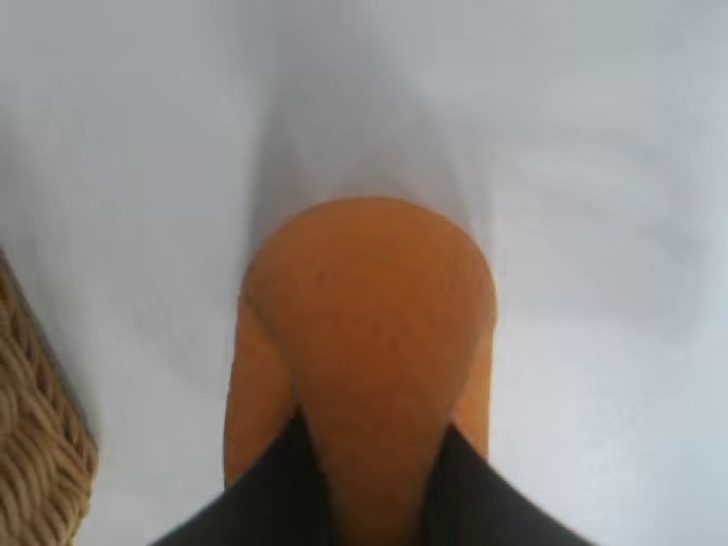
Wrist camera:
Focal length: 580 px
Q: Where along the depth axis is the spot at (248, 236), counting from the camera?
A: 14.9 centimetres
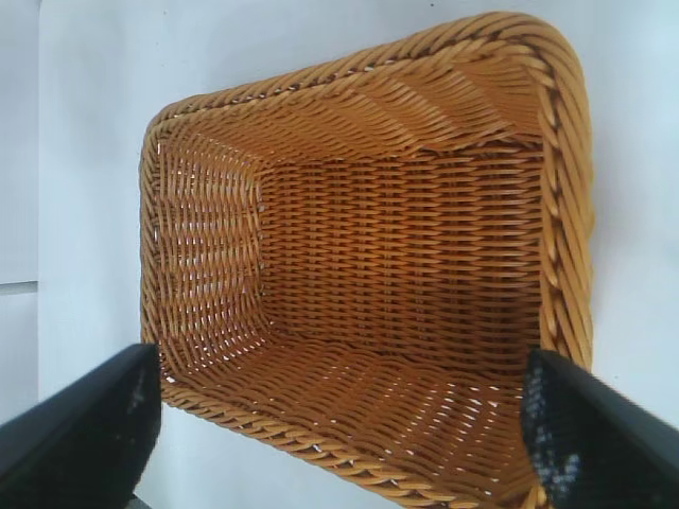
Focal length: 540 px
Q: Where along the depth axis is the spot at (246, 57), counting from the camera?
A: 40.7 centimetres
